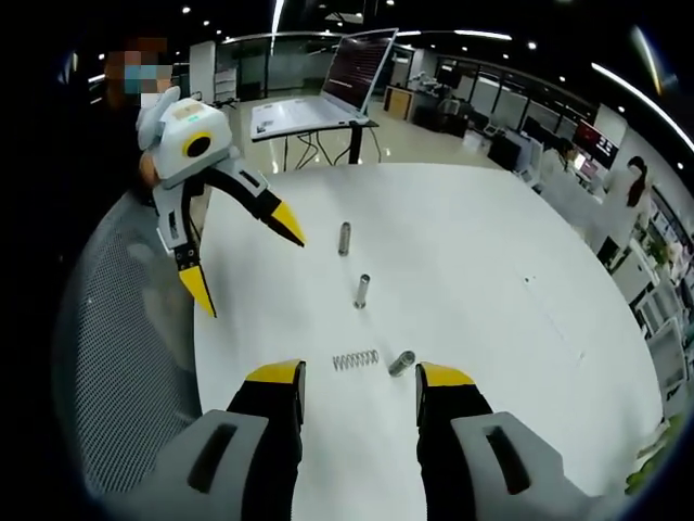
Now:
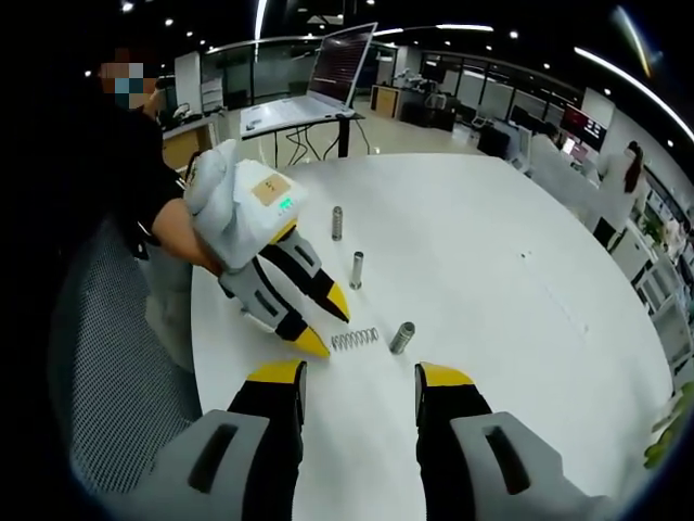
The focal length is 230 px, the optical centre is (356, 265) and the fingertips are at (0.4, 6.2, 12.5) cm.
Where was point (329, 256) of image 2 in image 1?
[334, 271]
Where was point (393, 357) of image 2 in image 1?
[392, 379]
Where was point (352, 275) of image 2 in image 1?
[357, 295]
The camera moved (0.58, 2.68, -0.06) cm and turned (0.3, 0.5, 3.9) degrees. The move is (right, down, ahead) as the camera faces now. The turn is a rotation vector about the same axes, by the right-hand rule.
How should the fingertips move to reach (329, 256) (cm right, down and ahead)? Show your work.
In image 1: (334, 271)
Lens distortion: small
Without the rotation = (334, 271) rotated by (-0.3, -0.5, -3.9) degrees = (332, 274)
Disparity in y = 274 - 256 = 18 px
Pixels from centre = 274 - 265 = 9 px
Depth = (focal length * move down - pixels from centre * move ahead) / disparity = (230 * 2.68 - 9 * (-0.06)) / 18 = (616.4 - (-0.54)) / 18 = 616.94 / 18 = 34.3 cm
Right of the camera = (x - centre x) * depth / focal length = (329 - 356) * 34.3 / 230 = -4.0 cm
Down from the camera = (y - centre y) * depth / focal length = (256 - 265) * 34.3 / 230 = -1.3 cm
From the fingertips = (right, down, depth) - fingertips = (-4.0, -1.3, 34.3) - (0.4, 6.2, 12.5) = (-4.4, -7.5, 21.8) cm
Is that point where the fingertips would close? no
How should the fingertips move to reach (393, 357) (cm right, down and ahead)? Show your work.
In image 1: (392, 379)
Lens distortion: too large to triangulate
Estimated depth ≈ 24.6 cm
Right of the camera ≈ 4.2 cm
Down from the camera ≈ 10.5 cm
From the fingertips = (right, down, depth) - fingertips = (4.2, 10.5, 24.6) - (0.4, 6.2, 12.5) = (3.8, 4.3, 12.1) cm
Is that point where the fingertips would close? no
